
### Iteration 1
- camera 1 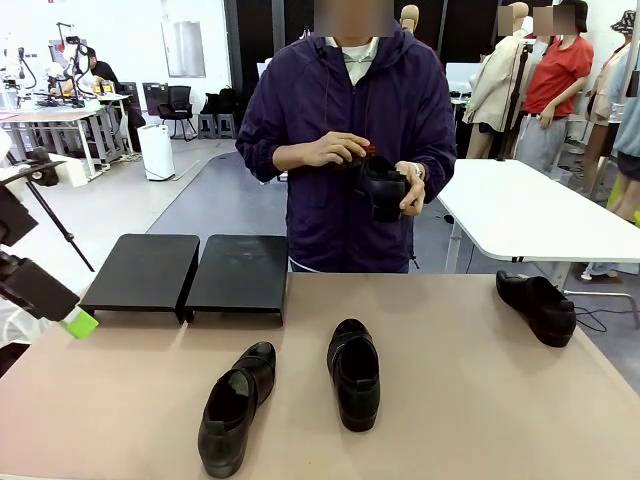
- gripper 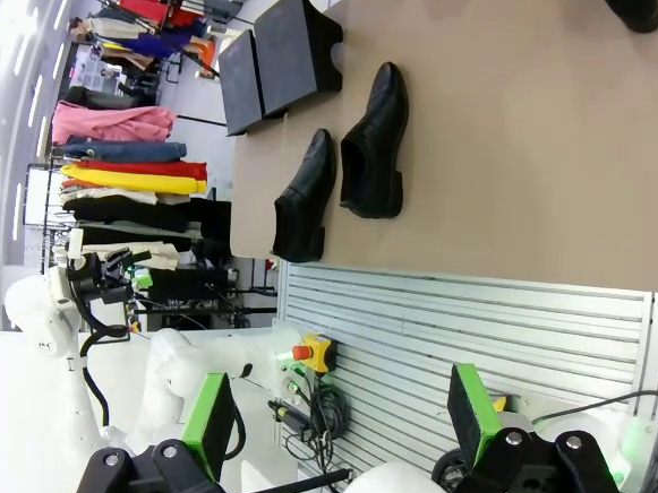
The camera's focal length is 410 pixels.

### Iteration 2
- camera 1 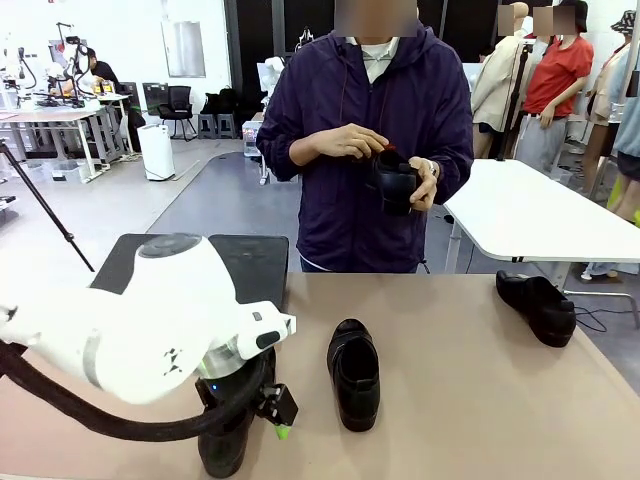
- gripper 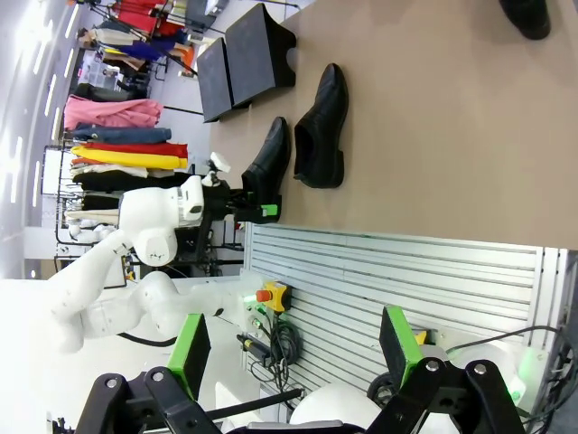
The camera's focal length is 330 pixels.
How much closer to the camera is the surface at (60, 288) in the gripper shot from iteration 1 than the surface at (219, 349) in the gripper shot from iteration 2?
56.4 cm
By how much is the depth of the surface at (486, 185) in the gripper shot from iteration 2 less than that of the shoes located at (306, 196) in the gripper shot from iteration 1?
36.6 cm
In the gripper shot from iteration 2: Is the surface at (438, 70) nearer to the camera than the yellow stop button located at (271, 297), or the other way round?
the surface at (438, 70)
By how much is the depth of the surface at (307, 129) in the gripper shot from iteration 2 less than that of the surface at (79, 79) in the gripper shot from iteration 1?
384.0 cm
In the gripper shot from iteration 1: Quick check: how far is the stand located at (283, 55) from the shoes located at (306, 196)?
around 33.1 cm
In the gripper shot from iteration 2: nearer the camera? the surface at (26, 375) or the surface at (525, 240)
the surface at (525, 240)
